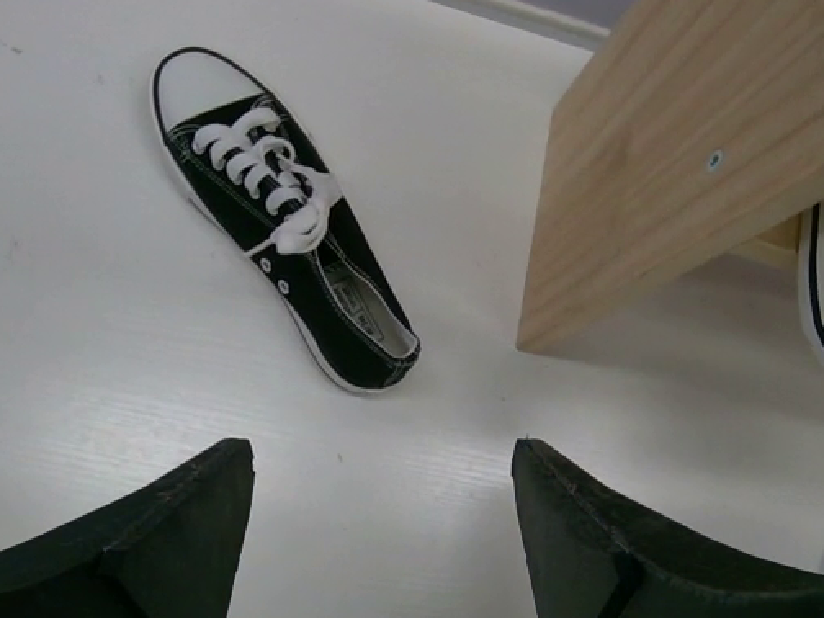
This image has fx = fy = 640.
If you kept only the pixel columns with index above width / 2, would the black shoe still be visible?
no
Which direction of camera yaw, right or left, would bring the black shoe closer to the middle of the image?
left
